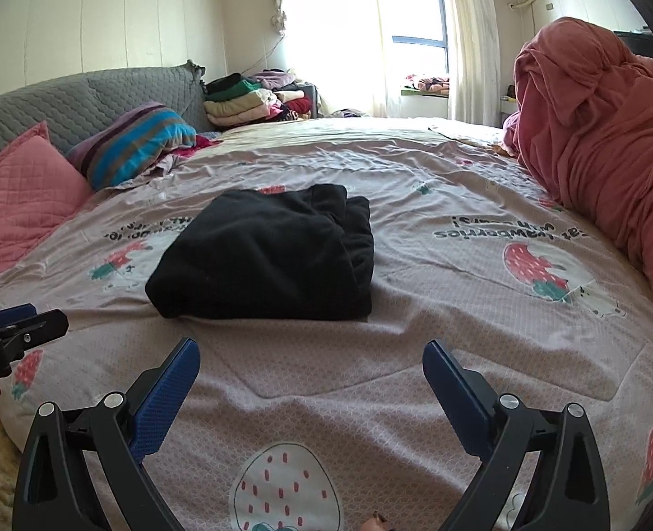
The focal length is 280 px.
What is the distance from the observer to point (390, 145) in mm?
716

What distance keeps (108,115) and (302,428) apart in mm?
1454

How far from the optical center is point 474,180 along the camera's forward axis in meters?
0.475

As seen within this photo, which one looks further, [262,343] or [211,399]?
[262,343]

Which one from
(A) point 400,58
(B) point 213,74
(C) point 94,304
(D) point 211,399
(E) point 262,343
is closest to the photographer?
(D) point 211,399

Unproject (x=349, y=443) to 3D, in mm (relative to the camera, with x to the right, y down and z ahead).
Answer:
(14, 95, 126)

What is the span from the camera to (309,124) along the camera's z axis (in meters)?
1.426

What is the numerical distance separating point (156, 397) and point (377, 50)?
3097mm

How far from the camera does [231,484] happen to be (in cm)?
11.0

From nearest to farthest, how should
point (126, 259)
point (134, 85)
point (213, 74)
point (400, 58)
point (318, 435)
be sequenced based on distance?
point (318, 435) < point (126, 259) < point (134, 85) < point (213, 74) < point (400, 58)

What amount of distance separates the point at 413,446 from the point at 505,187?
473 mm

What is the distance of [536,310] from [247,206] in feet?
1.101

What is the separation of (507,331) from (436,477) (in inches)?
4.75

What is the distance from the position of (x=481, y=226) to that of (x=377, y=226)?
0.151m

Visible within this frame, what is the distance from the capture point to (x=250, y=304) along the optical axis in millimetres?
211

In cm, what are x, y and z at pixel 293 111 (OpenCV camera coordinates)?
(-24.9, -123.0, 195.7)

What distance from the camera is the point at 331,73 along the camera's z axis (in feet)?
7.645

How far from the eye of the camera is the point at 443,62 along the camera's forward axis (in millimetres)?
2348

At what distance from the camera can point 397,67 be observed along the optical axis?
2.278 metres

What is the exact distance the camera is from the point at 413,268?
0.917ft

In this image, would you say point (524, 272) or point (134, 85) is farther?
point (134, 85)

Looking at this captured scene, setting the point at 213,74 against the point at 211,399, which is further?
the point at 213,74

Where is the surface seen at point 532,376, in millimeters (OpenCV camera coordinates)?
(147, 77, 144)
